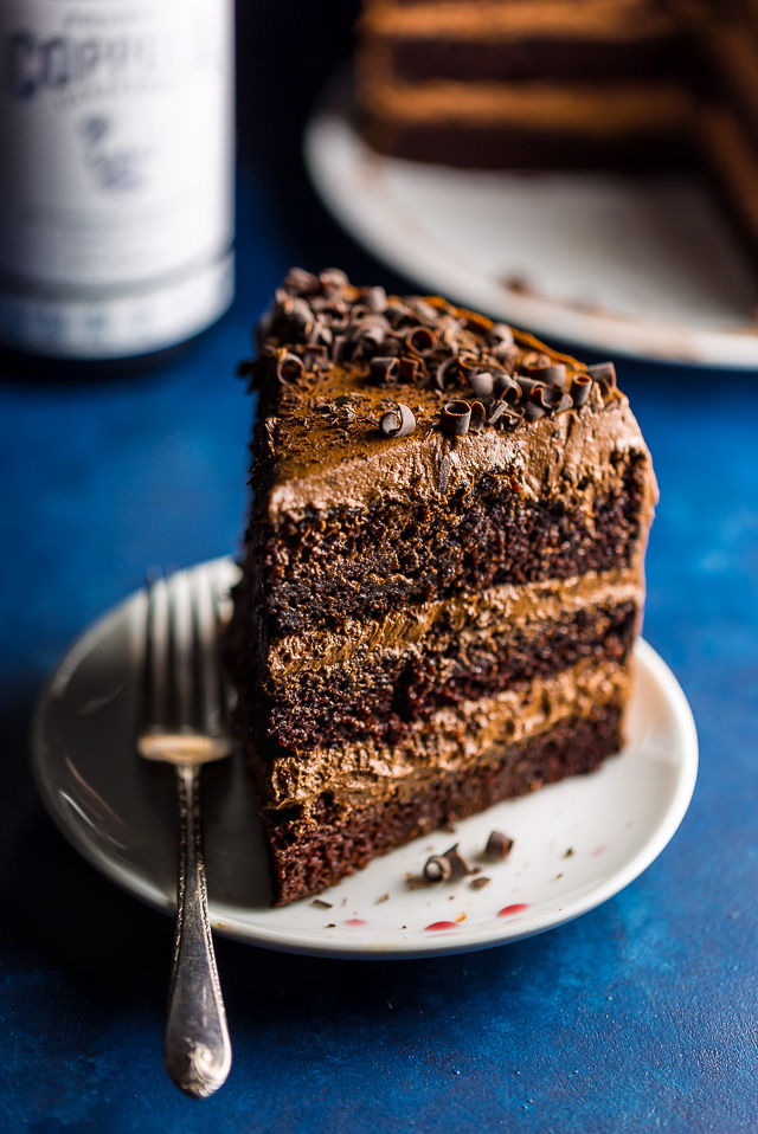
**Question:** how far away is the fork handle from the camera in this shot
**Answer:** About 39.1 centimetres

**Question:** how far away is the white plate with red speckle at x=387, y=891 from the camera in this shot
**Answer:** About 43.1 centimetres

**Question:** how far away is the slice of chocolate cake from the camera in this shot
**Answer:** About 42.3 centimetres

**Question:** how far away is pixel x=593, y=675 from the camera in this shot
**Answer:** About 46.6 centimetres

